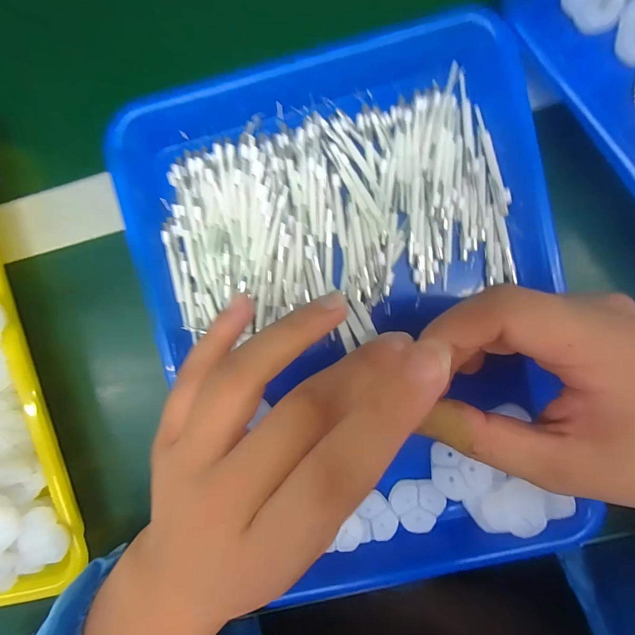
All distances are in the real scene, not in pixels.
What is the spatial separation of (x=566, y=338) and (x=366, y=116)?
0.578ft

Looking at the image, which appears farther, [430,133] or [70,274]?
[70,274]

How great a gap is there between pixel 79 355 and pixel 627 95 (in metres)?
0.41

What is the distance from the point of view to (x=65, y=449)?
0.25 metres

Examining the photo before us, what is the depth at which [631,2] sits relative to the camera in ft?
0.67

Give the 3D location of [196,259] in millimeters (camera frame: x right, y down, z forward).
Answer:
(-79, -38, 223)

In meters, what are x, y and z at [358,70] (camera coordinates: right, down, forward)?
(0.027, -0.162, 0.226)

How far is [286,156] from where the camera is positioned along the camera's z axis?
21.9 cm

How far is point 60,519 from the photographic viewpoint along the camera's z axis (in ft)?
0.73

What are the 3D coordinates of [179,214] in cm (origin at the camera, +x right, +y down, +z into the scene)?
(-8.8, -6.6, 22.0)

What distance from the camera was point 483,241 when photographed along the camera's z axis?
0.733ft

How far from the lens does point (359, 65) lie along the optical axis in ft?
0.74

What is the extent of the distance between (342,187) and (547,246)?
129 mm

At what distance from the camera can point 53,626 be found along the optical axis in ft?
0.56

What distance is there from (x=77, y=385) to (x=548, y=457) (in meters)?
0.30

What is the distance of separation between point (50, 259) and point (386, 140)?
0.813ft

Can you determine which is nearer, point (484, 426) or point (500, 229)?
point (484, 426)

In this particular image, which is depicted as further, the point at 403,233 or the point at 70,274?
the point at 70,274

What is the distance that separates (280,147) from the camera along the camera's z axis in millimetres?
219

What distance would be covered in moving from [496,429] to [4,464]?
0.954ft

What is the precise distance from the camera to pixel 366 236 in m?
0.22
